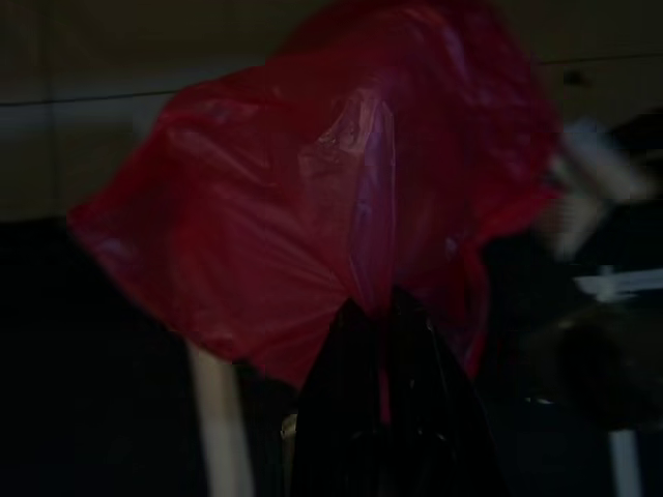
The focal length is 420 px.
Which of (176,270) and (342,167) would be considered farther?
(176,270)

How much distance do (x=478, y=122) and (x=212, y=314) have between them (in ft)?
0.358

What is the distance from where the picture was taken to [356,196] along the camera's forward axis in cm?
10.0

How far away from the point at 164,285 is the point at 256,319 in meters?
0.036

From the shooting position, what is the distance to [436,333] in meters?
0.084

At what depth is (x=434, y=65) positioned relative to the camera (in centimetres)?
13.0

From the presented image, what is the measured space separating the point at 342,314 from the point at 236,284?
5.3 centimetres

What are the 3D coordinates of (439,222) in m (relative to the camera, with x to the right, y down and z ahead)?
(0.029, -0.008, 0.124)

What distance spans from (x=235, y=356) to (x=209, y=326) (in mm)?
13

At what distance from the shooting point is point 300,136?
11.1 cm

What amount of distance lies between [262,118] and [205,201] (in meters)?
0.032

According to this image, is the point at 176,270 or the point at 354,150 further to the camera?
the point at 176,270

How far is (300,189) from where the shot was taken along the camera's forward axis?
0.112m

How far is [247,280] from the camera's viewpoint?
13.2cm

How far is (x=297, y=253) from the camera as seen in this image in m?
0.120

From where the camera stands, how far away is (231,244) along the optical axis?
0.428 feet

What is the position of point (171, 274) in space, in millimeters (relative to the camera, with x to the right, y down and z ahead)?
(-56, 9, 142)

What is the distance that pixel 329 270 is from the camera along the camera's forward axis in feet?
0.376

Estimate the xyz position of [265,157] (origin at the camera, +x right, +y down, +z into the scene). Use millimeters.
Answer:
(-20, -25, 120)

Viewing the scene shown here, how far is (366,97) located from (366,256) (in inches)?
1.51
